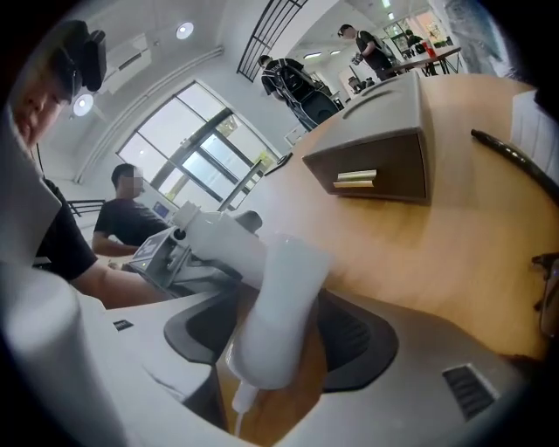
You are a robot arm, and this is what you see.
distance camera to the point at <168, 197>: 399 cm
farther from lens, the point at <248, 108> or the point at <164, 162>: the point at <248, 108>
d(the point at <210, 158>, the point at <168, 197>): 220 cm
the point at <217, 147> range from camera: 463 cm
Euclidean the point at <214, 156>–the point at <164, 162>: 194 cm
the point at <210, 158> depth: 456 cm
